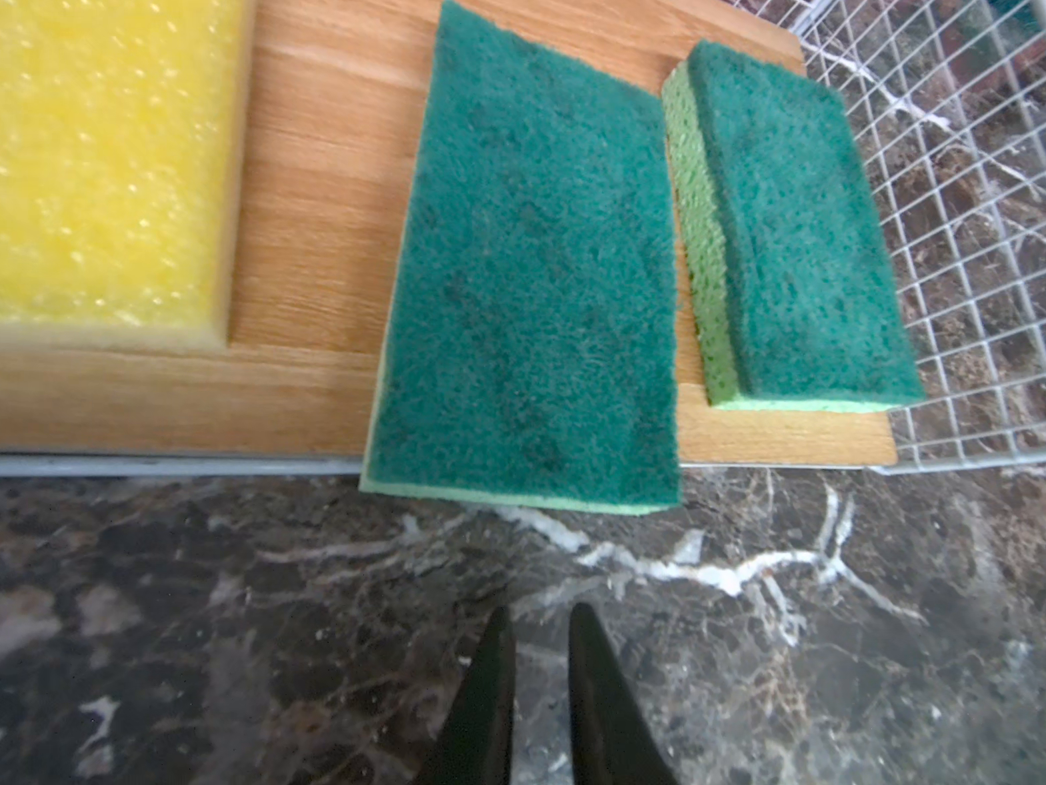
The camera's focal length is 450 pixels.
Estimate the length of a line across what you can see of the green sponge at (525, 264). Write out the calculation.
Real span ≈ 6.9 cm
Endpoints: (402, 244), (675, 290)
Span in the image = √((675 − 402)² + (290 − 244)²) = 277 px
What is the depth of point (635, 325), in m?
0.111
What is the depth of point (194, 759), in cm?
8.9
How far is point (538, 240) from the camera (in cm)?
10.8
